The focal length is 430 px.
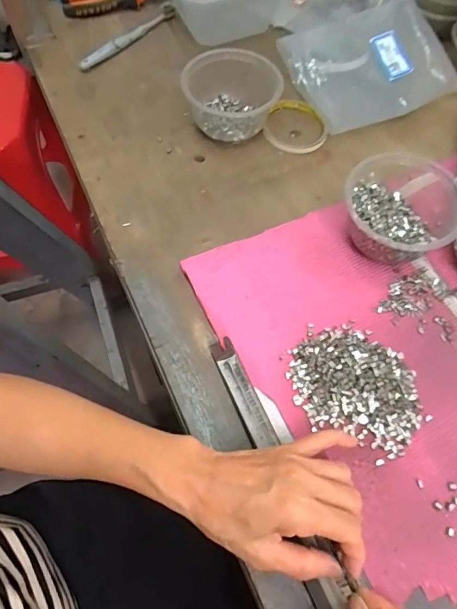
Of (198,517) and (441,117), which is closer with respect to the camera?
(198,517)

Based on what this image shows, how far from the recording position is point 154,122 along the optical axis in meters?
0.538

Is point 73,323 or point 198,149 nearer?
point 198,149

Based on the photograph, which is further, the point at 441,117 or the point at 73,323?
the point at 73,323

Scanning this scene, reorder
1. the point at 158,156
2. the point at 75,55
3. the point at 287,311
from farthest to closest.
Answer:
the point at 75,55 → the point at 158,156 → the point at 287,311

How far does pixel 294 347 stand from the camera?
405 mm

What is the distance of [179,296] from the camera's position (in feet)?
1.441

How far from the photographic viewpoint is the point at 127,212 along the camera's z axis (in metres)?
0.476

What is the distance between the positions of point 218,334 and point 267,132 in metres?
0.274

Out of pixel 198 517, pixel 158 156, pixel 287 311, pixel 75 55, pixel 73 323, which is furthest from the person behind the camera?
pixel 73 323

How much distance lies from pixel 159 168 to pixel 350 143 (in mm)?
237

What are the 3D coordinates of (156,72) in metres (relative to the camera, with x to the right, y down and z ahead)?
(-0.098, -0.315, 0.588)

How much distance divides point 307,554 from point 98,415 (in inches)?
7.24

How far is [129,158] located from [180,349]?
0.248m

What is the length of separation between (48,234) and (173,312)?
533mm

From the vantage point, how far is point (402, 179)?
19.52 inches

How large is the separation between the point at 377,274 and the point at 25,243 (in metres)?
0.692

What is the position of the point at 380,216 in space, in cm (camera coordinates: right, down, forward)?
(14.8, -8.6, 42.3)

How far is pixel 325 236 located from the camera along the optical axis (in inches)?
18.38

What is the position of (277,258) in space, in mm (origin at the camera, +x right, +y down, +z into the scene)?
(50, -48, 449)

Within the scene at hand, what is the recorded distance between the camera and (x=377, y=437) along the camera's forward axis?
37.0 centimetres

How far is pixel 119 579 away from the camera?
0.526 meters

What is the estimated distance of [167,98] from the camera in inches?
22.25
